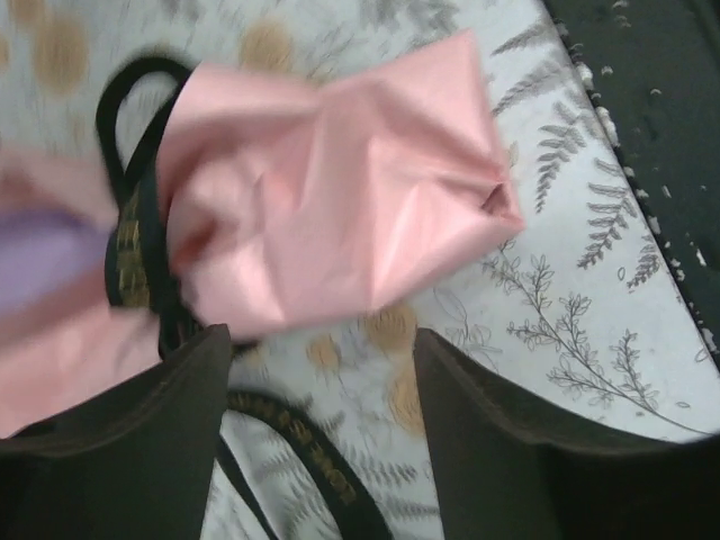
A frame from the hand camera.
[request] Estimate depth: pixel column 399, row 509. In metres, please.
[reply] 0.246 m or so.
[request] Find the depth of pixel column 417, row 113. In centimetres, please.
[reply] About 18.8 cm from the camera.
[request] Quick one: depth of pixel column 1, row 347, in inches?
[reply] Around 9.8 in.
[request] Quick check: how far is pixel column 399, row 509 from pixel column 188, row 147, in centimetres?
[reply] About 20.0 cm.
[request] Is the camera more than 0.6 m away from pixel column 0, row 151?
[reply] No.
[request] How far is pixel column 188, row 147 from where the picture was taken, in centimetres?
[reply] Roughly 16.7 cm.
